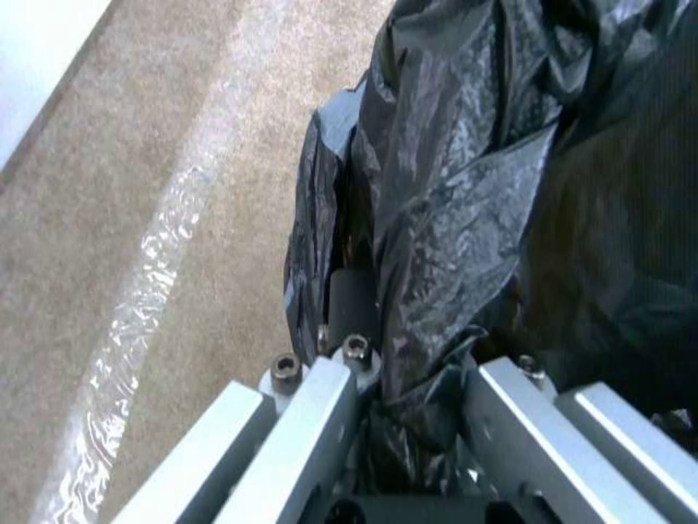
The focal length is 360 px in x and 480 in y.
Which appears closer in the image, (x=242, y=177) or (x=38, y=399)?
(x=38, y=399)

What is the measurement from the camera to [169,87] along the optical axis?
0.450m

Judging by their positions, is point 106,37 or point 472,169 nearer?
point 472,169

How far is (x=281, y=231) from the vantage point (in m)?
0.422

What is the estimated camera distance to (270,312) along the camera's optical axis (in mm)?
388

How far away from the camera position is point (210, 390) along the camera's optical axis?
0.349 metres

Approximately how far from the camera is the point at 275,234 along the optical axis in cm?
42.0

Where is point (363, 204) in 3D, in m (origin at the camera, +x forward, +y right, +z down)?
(0.121, 0.005, -0.015)

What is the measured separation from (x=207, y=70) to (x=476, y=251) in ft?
1.583

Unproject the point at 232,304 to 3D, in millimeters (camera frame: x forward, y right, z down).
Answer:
(382, -125, 34)

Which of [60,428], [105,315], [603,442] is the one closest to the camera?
[603,442]

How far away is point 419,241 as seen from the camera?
0.089m

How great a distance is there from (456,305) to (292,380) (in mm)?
46

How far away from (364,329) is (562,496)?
0.188ft

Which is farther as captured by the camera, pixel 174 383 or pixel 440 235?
pixel 174 383

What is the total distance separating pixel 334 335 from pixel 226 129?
1.314 feet

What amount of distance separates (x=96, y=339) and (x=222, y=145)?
0.212 metres

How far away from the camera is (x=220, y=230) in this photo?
1.329 feet

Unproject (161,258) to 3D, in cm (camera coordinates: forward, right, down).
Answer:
(37.9, -20.1, -0.3)

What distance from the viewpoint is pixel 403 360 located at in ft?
0.299

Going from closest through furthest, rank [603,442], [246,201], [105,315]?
[603,442]
[105,315]
[246,201]

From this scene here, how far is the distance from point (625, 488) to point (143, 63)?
54.6 centimetres

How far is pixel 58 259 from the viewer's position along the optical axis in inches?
13.94
